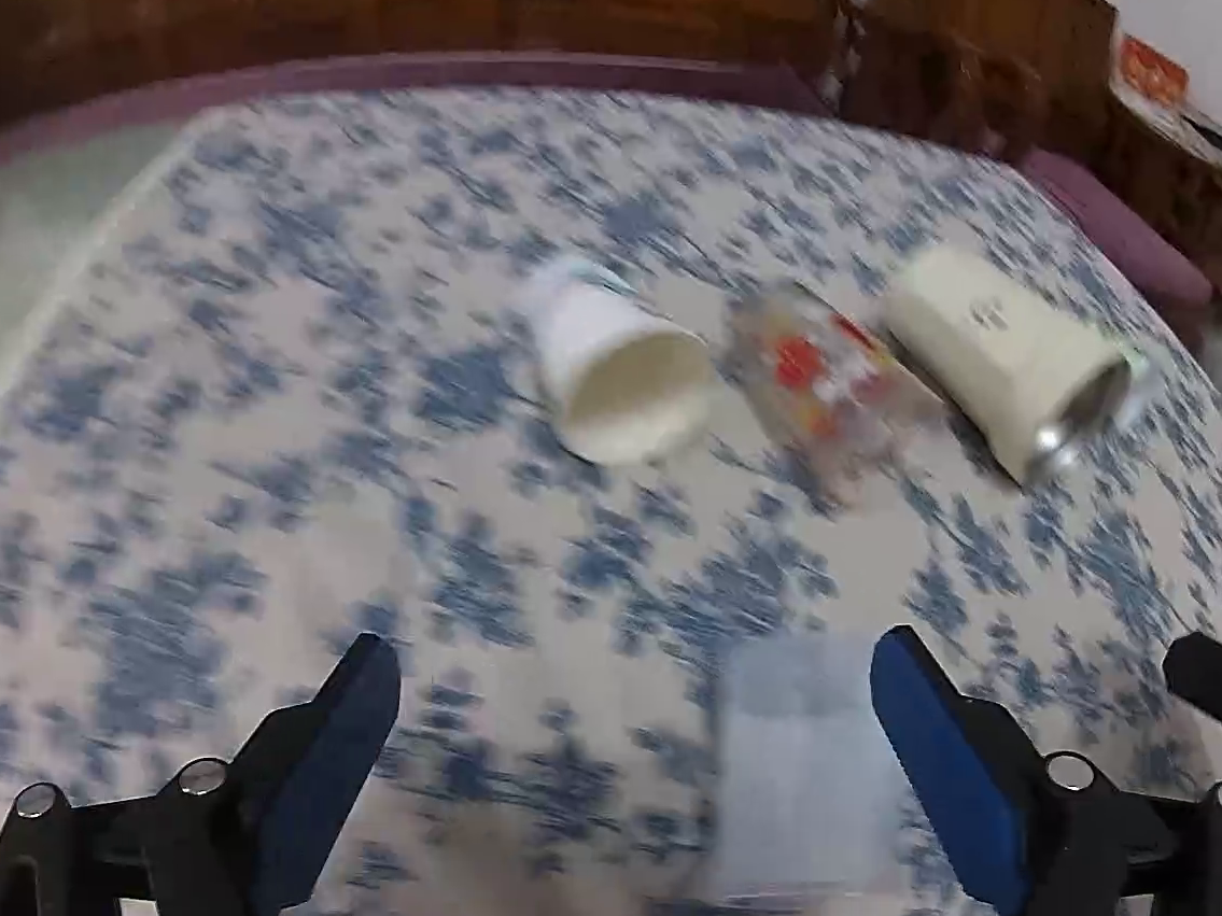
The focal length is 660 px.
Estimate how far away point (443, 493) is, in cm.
27.0
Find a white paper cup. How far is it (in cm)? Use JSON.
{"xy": [629, 381], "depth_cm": 27.6}
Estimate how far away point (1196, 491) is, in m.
0.351
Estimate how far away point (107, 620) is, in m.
0.200
